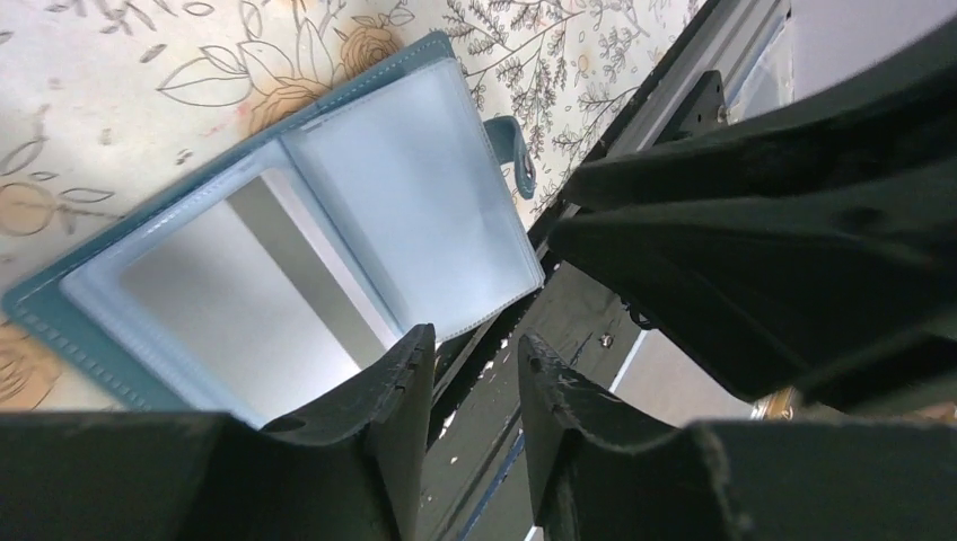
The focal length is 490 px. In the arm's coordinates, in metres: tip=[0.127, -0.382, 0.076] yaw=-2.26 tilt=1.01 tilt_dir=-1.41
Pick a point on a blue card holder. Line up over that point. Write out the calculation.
Blue card holder: at (340, 237)
Going straight down, the gripper lands at: (376, 307)
Gap right in the picture: about -0.014 m
Gap up in the picture: about 0.028 m
Picture right, in the arm's axes = (cos(yaw), sin(yaw)) = (cos(-2.26), sin(-2.26)) = (-0.636, -0.772)
Picture up, in the arm's axes = (-sin(yaw), cos(yaw)) = (0.772, -0.636)
Move = gap right * picture right + gap up * picture up = -0.014 * (-0.636, -0.772) + 0.028 * (0.772, -0.636) = (0.031, -0.007) m
Goal = tip + move = (0.127, -0.382) + (0.031, -0.007) = (0.158, -0.389) m
Distance to move = sqrt(0.031^2 + (-0.007)^2) = 0.032 m
Lined up to begin with (within 0.02 m)? 0.032 >= 0.02, so no
